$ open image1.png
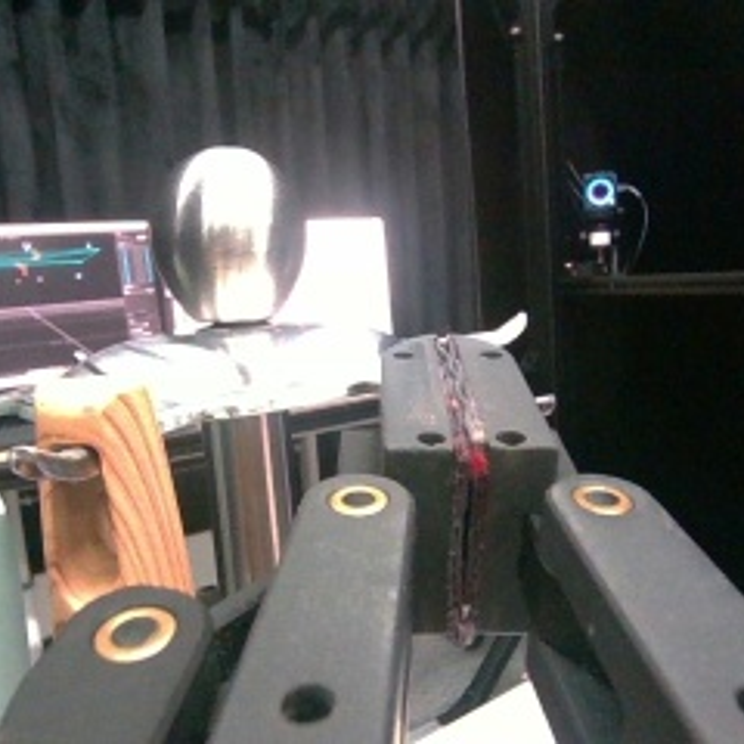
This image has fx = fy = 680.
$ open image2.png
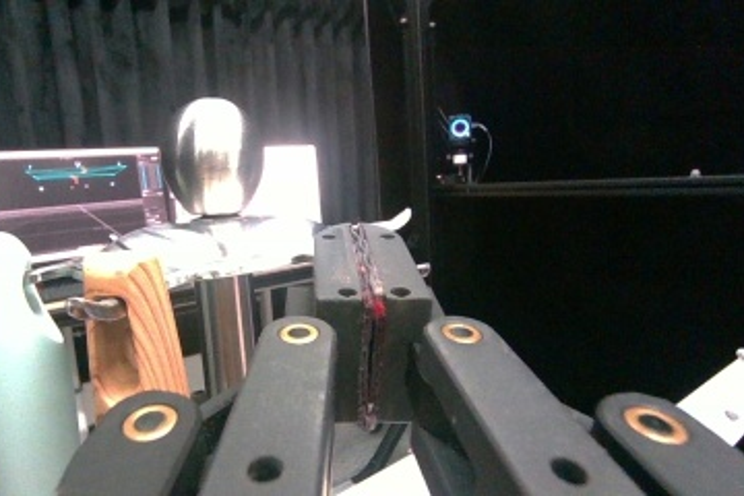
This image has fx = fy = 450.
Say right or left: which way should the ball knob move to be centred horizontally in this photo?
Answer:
right
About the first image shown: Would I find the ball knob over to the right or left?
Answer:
left
